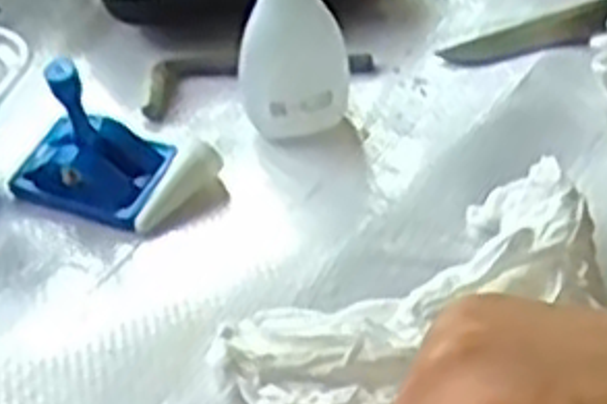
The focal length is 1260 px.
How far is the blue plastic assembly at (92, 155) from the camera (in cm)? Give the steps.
Endpoints: (38, 143), (161, 180)
True size ≈ 3.9 cm
Size in pixels = √((161 - 38)² + (180 - 143)²) = 128 px
Depth = focal length × true size / size in pixels = 1260 × 3.9 / 128 = 38.4 cm
